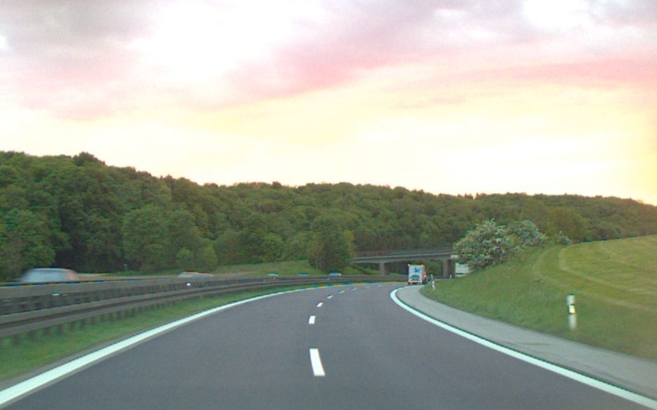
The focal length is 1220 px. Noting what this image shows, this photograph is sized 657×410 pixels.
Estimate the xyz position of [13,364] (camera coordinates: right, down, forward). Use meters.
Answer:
(-4.68, 2.26, 18.06)

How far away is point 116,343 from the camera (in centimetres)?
2473

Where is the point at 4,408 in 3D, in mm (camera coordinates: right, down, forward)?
(-3492, 2094, 13029)

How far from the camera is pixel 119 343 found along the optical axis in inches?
973

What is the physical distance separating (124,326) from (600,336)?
37.7ft

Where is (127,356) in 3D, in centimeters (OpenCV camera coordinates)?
(-352, 252, 2120)

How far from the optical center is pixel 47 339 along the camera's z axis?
74.3ft

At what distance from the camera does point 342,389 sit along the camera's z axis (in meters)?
15.8

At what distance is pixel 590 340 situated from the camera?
1086 inches

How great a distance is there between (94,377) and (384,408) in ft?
16.4

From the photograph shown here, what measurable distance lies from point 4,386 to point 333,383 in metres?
4.38

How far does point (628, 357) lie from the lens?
73.7 ft

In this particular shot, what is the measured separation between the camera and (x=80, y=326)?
27812mm

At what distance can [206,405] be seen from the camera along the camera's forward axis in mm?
13764

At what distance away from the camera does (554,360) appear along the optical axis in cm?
2185
